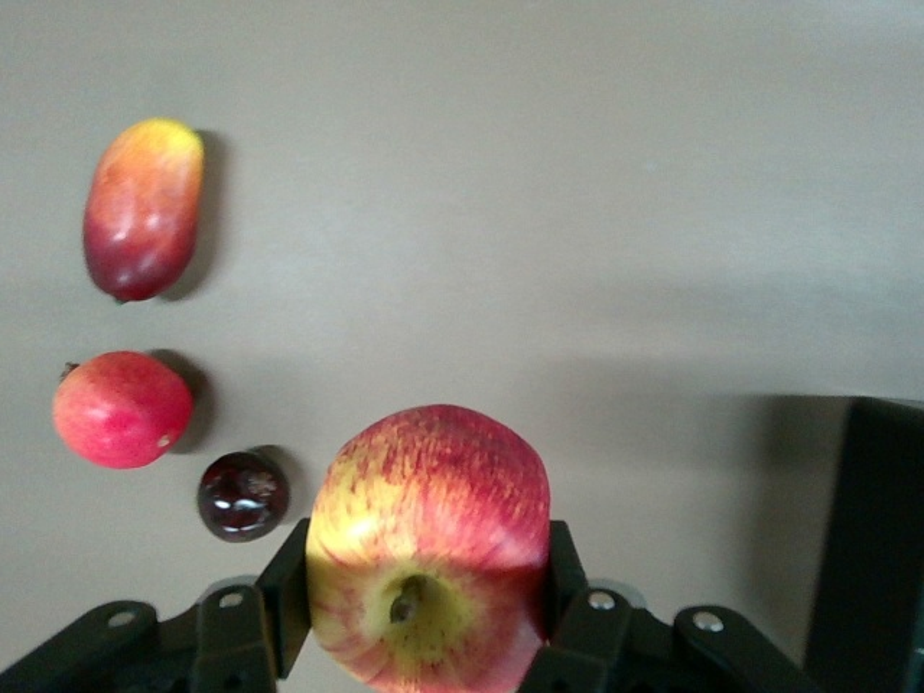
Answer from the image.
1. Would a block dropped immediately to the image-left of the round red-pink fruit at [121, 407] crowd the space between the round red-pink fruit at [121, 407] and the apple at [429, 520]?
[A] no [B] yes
A
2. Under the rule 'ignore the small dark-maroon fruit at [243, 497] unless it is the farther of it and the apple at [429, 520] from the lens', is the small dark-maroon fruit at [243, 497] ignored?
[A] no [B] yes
A
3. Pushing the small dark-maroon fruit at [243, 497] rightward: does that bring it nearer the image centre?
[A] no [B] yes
B
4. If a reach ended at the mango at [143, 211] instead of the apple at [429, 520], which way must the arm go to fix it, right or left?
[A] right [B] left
A
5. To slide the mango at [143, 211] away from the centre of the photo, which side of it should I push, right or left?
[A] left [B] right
B
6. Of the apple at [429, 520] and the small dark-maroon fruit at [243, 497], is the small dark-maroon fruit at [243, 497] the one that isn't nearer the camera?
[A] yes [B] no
A
